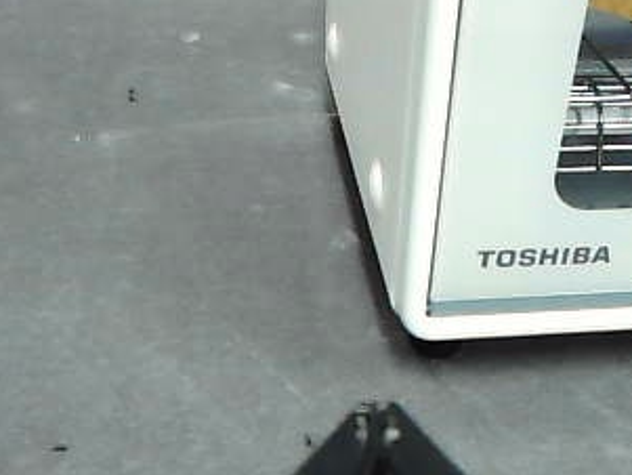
Looking through the camera, pixel (x=87, y=55) is about 51.6 cm away.
From the look of it, pixel (x=542, y=406) is 29.7 cm from the camera.
Looking through the camera, pixel (x=253, y=425) is about 28.9 cm away.
Measured from the camera, pixel (x=265, y=141) is 44.1 cm away.
From the lens, pixel (x=458, y=423) is about 29.1 cm away.
The image puts pixel (x=429, y=213) at a depth of 26.7 cm.
The range from the camera to pixel (x=80, y=375) is 30.5 cm.
